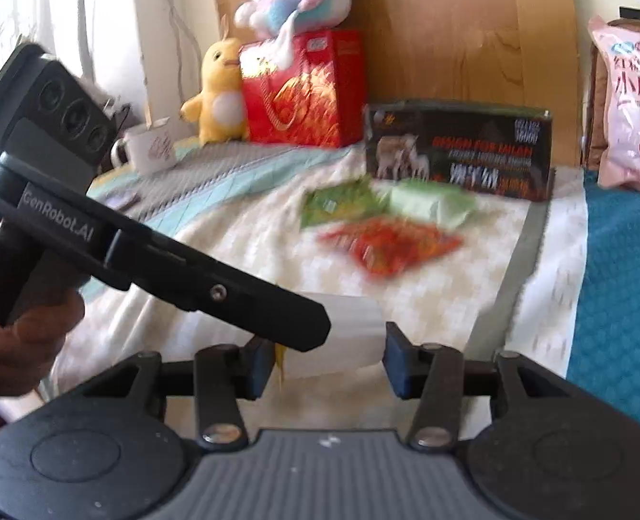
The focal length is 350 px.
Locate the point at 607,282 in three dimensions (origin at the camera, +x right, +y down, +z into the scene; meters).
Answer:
(0.190, 0.017, 0.180)

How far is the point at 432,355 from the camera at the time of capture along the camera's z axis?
96 millimetres

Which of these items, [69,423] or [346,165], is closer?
[69,423]

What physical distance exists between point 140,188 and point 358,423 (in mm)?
479

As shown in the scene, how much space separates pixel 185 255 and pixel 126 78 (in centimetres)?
98.8

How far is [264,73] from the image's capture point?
55.9 centimetres

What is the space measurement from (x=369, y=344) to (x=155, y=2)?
3.247 feet

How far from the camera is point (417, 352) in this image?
0.102 meters

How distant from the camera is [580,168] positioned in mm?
373

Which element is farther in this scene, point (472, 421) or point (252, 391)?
point (472, 421)

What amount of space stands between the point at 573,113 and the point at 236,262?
500 mm

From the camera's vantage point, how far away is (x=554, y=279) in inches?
7.13

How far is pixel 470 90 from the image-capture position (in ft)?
1.561

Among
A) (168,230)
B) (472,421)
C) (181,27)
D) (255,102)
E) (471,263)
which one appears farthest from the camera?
(181,27)

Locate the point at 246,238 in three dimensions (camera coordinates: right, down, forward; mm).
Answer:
(-62, -18, 298)

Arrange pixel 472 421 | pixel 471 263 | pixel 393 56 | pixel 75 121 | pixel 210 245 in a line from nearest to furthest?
pixel 472 421 → pixel 75 121 → pixel 471 263 → pixel 210 245 → pixel 393 56

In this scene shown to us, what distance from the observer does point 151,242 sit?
0.093m

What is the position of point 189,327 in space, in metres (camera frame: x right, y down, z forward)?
(-0.081, 0.043, 0.210)

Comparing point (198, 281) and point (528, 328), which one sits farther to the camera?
point (528, 328)

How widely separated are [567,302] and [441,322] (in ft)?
0.260

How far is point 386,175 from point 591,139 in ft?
1.082

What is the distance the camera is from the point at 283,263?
0.259 m

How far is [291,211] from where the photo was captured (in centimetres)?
32.9
